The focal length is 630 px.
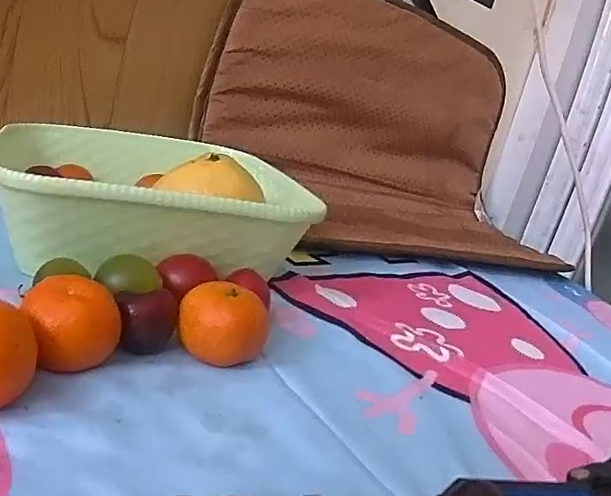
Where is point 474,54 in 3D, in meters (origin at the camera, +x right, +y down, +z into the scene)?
(0.194, -0.229, 0.687)

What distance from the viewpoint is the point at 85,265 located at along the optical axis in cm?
29.0

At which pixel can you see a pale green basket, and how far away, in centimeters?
(140, 231), 28.7 centimeters

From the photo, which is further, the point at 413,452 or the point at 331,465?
the point at 413,452

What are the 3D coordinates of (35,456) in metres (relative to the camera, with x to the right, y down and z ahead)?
(-0.083, 0.063, 0.173)

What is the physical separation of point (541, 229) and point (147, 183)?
0.554 m

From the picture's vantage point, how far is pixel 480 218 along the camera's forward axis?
0.732 meters

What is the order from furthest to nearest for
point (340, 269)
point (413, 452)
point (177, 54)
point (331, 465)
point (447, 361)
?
1. point (177, 54)
2. point (340, 269)
3. point (447, 361)
4. point (413, 452)
5. point (331, 465)

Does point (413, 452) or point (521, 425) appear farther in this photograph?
point (521, 425)

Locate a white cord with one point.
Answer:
[544,70]

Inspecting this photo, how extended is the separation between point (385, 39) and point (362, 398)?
437 millimetres

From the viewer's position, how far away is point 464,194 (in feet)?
2.426

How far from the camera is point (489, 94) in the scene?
0.725 meters

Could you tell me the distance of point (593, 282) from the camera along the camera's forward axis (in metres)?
0.714

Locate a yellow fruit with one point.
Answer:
[212, 178]

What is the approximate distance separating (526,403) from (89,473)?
224 millimetres

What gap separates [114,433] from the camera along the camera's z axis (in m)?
0.196

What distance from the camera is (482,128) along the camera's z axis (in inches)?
29.00

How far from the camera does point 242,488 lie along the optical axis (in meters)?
0.190

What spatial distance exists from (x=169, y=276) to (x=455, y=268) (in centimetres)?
28.6
